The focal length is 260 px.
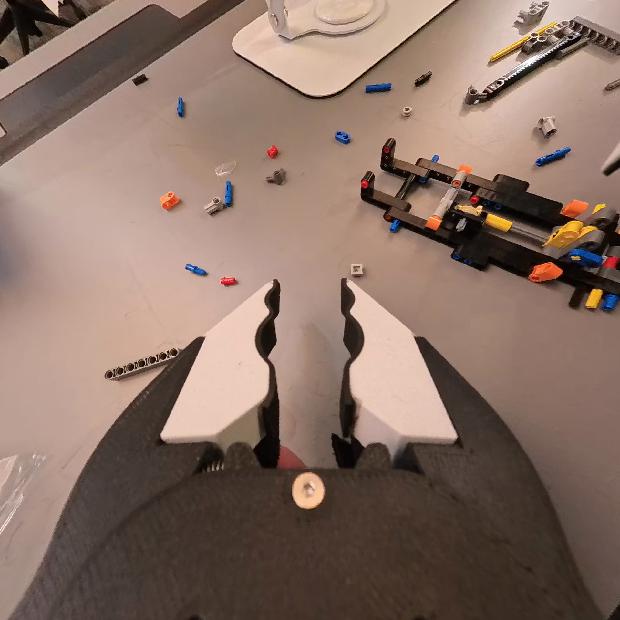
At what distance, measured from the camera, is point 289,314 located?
18.8cm

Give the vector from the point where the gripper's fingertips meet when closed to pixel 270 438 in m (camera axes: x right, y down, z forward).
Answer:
(-0.024, 0.094, 0.008)

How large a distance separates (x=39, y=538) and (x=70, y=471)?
0.037m

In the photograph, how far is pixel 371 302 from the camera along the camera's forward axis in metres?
0.112

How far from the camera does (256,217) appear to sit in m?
0.219

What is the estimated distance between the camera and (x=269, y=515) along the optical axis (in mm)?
46

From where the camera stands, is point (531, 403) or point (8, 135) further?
point (8, 135)

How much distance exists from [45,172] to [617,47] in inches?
21.59

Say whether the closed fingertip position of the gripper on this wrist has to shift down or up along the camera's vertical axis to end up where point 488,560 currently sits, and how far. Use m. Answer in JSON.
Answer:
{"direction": "down", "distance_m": 0.055}

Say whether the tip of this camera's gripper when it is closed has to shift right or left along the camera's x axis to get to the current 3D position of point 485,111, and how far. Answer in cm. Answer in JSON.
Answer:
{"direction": "right", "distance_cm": 15.1}

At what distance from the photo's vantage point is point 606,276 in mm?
159

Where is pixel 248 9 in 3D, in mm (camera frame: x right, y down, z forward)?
(-77, -373, 323)

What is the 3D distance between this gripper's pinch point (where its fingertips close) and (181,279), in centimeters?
11.8

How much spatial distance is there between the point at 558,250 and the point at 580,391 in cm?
8.7

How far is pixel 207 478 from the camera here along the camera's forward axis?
51mm

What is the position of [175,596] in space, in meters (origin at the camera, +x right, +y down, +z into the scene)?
(-0.020, 0.042, 0.038)

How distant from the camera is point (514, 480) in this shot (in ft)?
0.177

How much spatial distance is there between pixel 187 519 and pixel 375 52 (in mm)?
376

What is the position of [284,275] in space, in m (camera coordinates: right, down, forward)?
(-0.019, -0.026, 0.198)

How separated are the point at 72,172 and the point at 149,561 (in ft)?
1.188

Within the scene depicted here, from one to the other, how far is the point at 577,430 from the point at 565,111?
0.247m

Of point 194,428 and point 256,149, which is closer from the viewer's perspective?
point 194,428

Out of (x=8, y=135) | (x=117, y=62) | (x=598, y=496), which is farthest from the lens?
(x=117, y=62)

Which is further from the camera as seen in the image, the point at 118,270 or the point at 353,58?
the point at 353,58

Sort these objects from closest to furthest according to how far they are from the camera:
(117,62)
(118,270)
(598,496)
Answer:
(598,496) < (118,270) < (117,62)

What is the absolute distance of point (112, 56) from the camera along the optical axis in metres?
0.328

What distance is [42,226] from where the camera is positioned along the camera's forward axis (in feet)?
0.810
